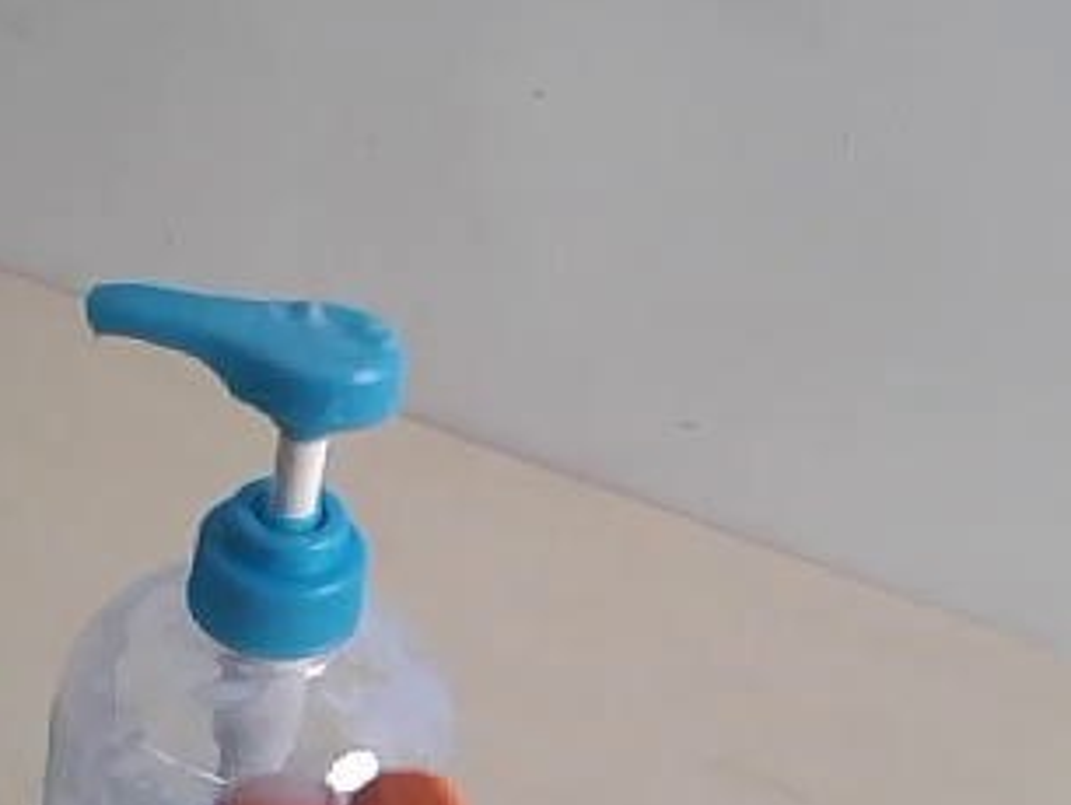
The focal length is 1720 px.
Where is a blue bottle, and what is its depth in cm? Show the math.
Position in the image: (243, 663)
Edges: (65, 680), (448, 714)
Span in pixels = sqrt((448 - 65)^2 + (714 - 680)^2) = 385 px
Real span: about 8.2 cm
Distance from the camera = focal length * real span / span in pixels = 1720 * 8.2 / 385 = 36.6 cm
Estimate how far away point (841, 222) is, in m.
0.648
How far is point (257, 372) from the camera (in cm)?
31.4
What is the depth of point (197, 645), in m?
0.350
